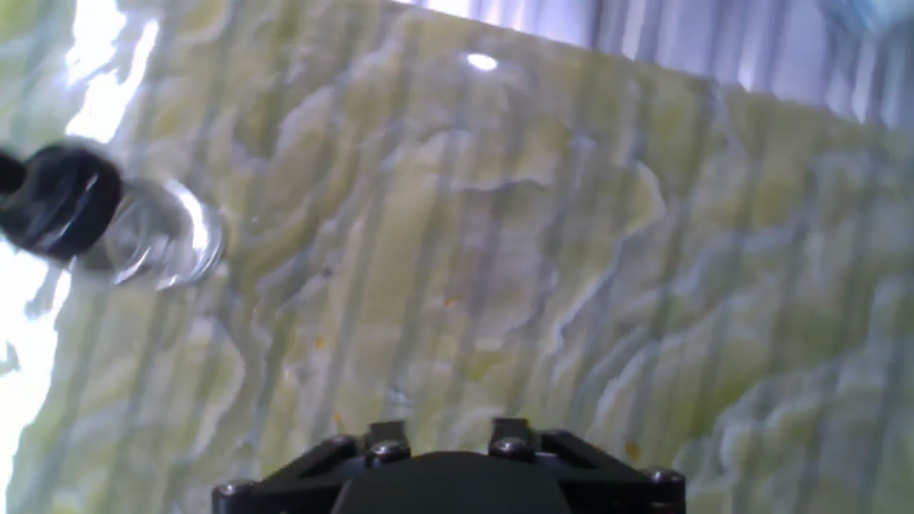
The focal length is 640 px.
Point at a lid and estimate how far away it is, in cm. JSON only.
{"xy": [64, 186], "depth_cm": 30.4}
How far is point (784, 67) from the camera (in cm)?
43.9
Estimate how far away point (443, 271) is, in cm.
42.8
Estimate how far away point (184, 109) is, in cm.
42.7
